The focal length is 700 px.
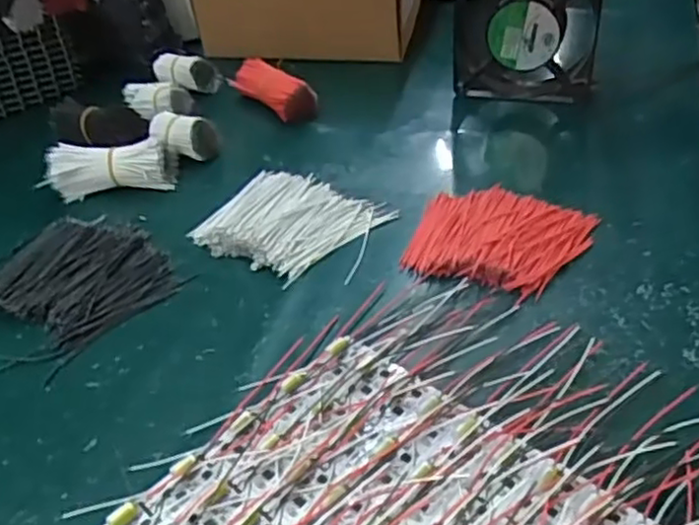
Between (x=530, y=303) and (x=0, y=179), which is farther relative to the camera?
(x=0, y=179)

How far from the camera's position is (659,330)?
0.389 meters

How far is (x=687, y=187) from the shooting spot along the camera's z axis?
19.80 inches

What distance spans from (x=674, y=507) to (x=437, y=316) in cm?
15.9

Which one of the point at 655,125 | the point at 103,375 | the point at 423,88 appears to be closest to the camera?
the point at 103,375

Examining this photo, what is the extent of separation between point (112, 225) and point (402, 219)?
206 millimetres

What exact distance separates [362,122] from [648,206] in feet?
0.779

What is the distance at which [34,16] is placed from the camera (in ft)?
1.990

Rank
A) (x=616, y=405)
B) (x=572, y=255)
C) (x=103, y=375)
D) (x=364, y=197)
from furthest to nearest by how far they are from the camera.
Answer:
(x=364, y=197) > (x=572, y=255) > (x=103, y=375) > (x=616, y=405)

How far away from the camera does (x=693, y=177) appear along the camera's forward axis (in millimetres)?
512

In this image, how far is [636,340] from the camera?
386 millimetres

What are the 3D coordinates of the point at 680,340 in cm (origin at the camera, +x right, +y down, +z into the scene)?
(18.4, 4.4, 38.3)

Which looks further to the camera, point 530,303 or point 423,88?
point 423,88

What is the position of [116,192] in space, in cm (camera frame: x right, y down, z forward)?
(-17.8, -5.3, 53.6)

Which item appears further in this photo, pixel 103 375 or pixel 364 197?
pixel 364 197

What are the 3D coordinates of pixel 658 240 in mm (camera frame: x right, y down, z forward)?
(202, -15, 452)

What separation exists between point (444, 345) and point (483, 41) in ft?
1.049

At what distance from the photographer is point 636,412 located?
34.7cm

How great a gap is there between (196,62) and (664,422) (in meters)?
0.497

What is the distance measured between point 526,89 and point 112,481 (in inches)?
18.57

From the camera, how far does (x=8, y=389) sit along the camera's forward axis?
0.387 meters

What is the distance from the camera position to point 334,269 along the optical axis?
17.88 inches

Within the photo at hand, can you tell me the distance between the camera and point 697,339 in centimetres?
38.3
